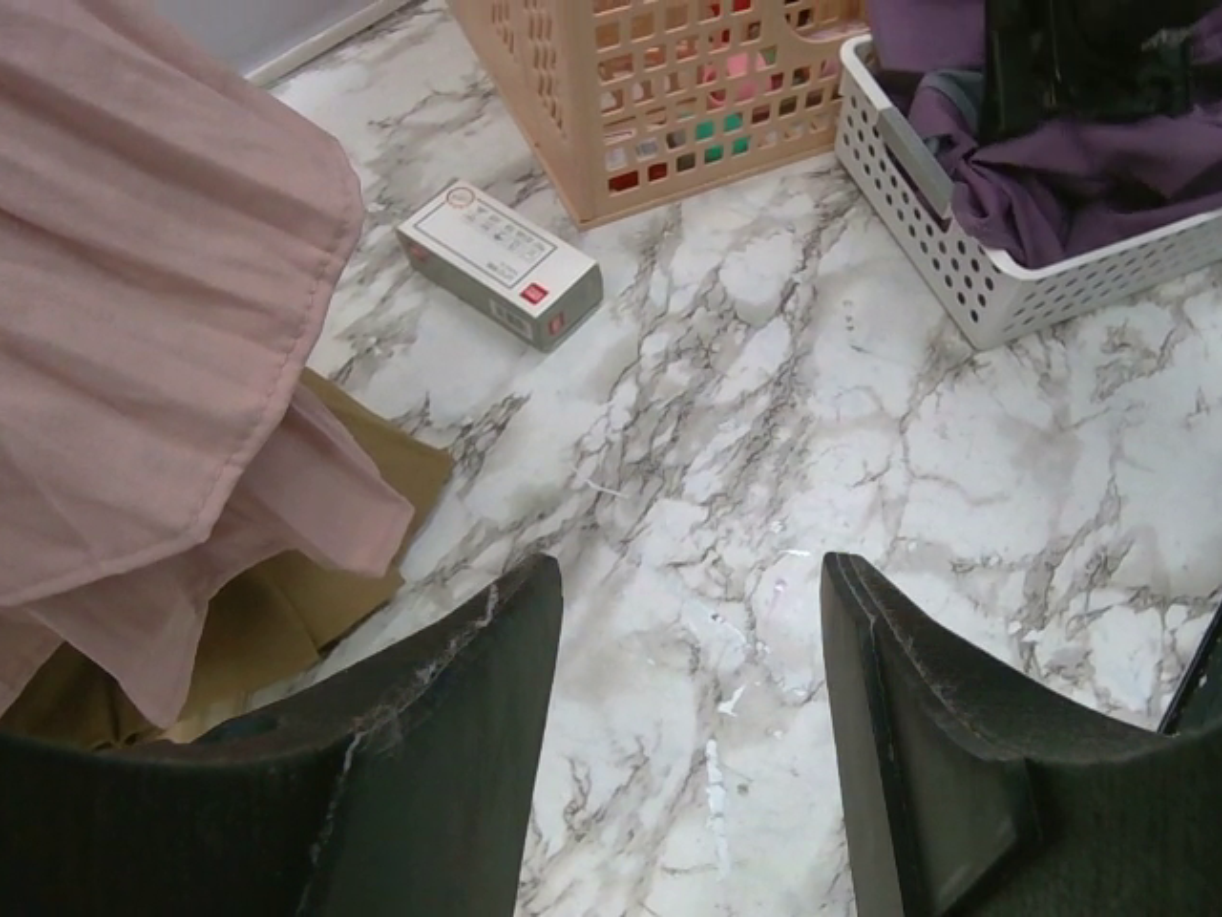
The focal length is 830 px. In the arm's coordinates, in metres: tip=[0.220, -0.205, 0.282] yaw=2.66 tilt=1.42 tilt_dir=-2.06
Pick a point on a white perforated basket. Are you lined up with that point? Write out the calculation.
White perforated basket: pixel (1005, 300)
Where the gripper would land if lowered straight down: (681, 813)
Gap right in the picture ≈ 0.173 m
Gap up in the picture ≈ 0.260 m
Picture right, in the arm's axes = (cos(yaw), sin(yaw)) = (cos(2.66), sin(2.66)) = (-0.886, 0.463)
Picture up, in the arm's axes = (-sin(yaw), cos(yaw)) = (-0.463, -0.886)
Move = gap right × picture right + gap up × picture up = 0.173 × (-0.886, 0.463) + 0.260 × (-0.463, -0.886) = (-0.274, -0.150) m
New position = tip + move = (0.220, -0.205) + (-0.274, -0.150) = (-0.054, -0.355) m
Distance to move = √((-0.274)² + (-0.150)²) = 0.312 m
Lined up (within 0.02 m)? 0.312 ≥ 0.02, so no
